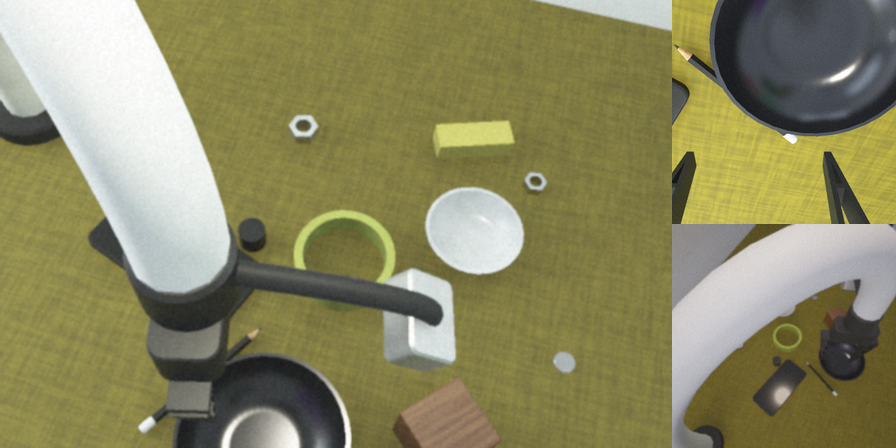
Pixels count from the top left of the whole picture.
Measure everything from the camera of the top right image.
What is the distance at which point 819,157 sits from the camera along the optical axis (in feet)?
0.984

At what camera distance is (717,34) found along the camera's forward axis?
190 mm

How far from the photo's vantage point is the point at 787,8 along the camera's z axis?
211 millimetres

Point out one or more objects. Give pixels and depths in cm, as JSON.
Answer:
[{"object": "bowl", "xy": [819, 59], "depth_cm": 23.4}]

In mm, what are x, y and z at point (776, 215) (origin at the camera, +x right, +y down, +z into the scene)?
(-9, 117, 354)

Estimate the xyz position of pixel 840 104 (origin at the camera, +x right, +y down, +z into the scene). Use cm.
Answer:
(4.3, -0.6, 24.2)

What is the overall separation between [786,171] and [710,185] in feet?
0.265

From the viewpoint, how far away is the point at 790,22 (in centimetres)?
21.7

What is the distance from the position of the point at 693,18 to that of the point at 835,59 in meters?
0.107

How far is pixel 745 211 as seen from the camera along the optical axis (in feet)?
1.145

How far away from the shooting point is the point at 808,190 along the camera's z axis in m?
0.329

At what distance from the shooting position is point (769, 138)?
0.285 m

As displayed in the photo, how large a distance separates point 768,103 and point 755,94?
1.2 cm

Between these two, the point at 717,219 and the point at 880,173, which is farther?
the point at 717,219

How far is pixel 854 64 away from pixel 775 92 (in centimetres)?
6.3

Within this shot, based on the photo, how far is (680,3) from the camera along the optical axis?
8.32 inches
